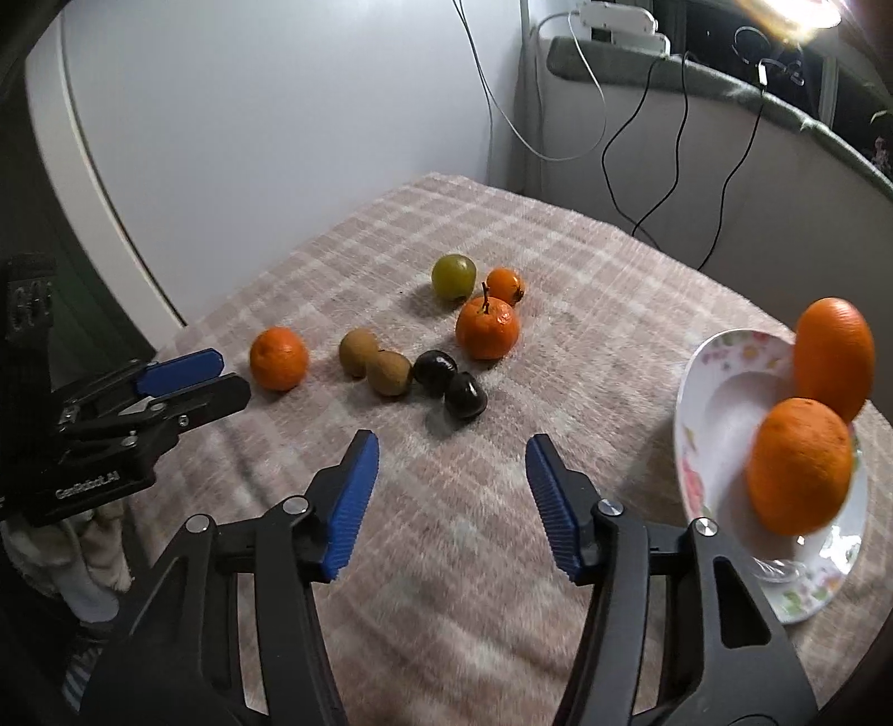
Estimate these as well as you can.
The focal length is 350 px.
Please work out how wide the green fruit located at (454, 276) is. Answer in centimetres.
3.1
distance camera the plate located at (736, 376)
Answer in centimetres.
15.7
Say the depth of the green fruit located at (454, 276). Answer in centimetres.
22.9
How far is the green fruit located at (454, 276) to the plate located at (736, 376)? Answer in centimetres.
19.9
